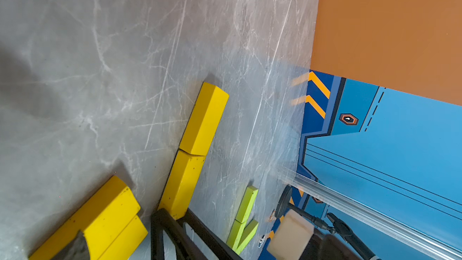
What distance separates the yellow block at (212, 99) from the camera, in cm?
I'd say 20.8 cm.
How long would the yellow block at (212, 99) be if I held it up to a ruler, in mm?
Probably 60 mm.
